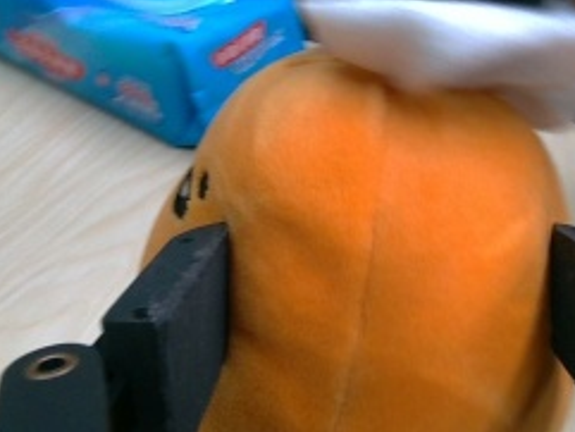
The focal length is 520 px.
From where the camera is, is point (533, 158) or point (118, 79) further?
point (118, 79)

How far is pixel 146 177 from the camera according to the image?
28.0cm

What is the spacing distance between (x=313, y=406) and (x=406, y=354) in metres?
0.02

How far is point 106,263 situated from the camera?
234mm

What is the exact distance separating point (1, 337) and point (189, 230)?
0.15 m

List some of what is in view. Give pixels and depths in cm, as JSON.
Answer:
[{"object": "white wipe", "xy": [483, 46], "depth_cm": 9.2}, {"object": "orange plush toy", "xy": [387, 285], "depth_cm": 7.8}]

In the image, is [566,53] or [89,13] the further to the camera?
[89,13]

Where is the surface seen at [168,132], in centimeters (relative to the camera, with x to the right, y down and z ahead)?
(-6.5, -4.6, 29.5)

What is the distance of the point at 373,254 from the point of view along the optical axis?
3.07 inches

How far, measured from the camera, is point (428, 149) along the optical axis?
8.2 centimetres

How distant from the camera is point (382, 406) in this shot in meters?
0.08

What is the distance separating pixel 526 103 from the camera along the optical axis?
0.09m

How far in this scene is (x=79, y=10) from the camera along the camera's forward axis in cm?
29.2

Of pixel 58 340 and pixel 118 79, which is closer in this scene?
pixel 58 340

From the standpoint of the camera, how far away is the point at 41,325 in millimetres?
208

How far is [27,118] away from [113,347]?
283 millimetres

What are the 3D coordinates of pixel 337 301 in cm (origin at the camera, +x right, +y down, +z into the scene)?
(0.8, 1.3, 7.9)

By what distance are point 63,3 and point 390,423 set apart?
0.29 m
